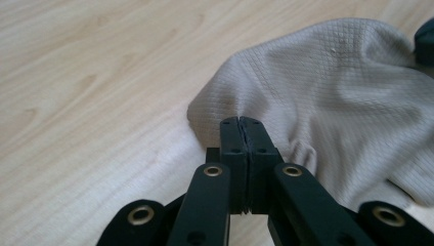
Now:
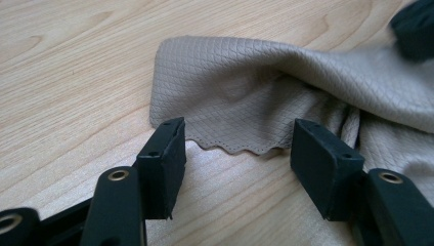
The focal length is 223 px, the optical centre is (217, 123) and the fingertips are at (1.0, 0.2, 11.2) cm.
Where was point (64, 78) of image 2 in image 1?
[65, 152]
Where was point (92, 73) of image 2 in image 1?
[89, 144]
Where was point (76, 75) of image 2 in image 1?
[74, 148]
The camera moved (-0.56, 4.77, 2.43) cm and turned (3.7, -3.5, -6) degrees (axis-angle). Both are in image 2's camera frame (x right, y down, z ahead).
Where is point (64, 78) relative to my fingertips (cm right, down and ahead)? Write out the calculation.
In image 1: (65, 152)
Lens distortion: small
Without the rotation = (65, 152) rotated by (-3.7, 3.5, 6) degrees = (80, 150)
Shift in y = 150 - 78 = 72 px
Pixels from centre = 150 - 123 = 27 px
Depth = (focal length * move down - pixels from centre * move ahead) / shift = (223 * 4.77 - 27 * 2.43) / 72 = (1063.71 - 65.61) / 72 = 998.1 / 72 = 13.9 cm
Right of the camera = (x - centre x) * depth / focal length = (64 - 217) * 13.9 / 223 = -9.5 cm
Down from the camera = (y - centre y) * depth / focal length = (78 - 123) * 13.9 / 223 = -2.8 cm
From the fingertips = (right, down, depth) - fingertips = (-9.5, -2.8, 13.9) - (1.0, 0.2, 11.2) = (-10.5, -3.0, 2.7) cm
Between the fingers? no
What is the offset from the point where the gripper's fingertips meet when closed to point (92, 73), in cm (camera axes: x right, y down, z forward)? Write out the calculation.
In image 1: (89, 144)
Lens distortion: small
Without the rotation = (89, 144) rotated by (-3.7, 3.5, 6) degrees = (104, 145)
Shift in y = 145 - 73 = 72 px
Pixels from centre = 145 - 123 = 22 px
Depth = (focal length * move down - pixels from centre * move ahead) / shift = (223 * 4.77 - 22 * 2.43) / 72 = (1063.71 - 53.46) / 72 = 1010.25 / 72 = 14.0 cm
Right of the camera = (x - centre x) * depth / focal length = (92 - 217) * 14.0 / 223 = -7.8 cm
Down from the camera = (y - centre y) * depth / focal length = (73 - 123) * 14.0 / 223 = -3.1 cm
From the fingertips = (right, down, depth) - fingertips = (-7.8, -3.1, 14.0) - (1.0, 0.2, 11.2) = (-8.8, -3.3, 2.8) cm
Between the fingers? no
